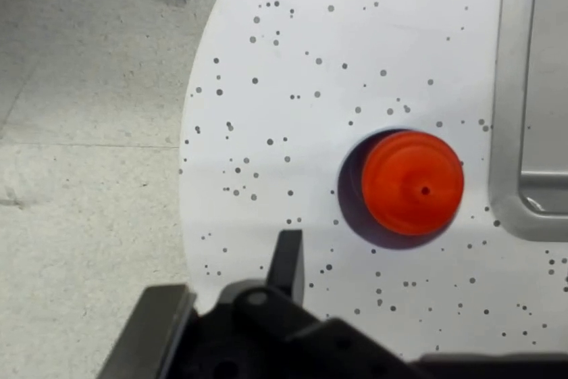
> Find the depth of the bottle. [millimeters] A rough figure will do.
155 millimeters
> How wide must the gripper open to fit around the bottle (millimeters)? A rough figure will do.
33 millimeters
